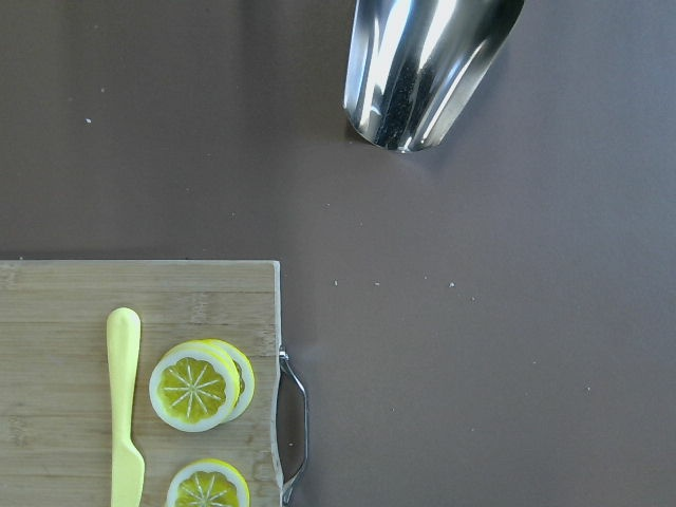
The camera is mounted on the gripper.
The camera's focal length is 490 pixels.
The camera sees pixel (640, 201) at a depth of 33.5cm.
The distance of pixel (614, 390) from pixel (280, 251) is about 25.7cm.
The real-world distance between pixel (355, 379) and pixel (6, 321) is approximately 24.7cm.
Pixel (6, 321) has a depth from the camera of 33.9cm.
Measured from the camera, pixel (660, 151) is 33.2cm away.
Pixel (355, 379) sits 35.2cm from the camera.
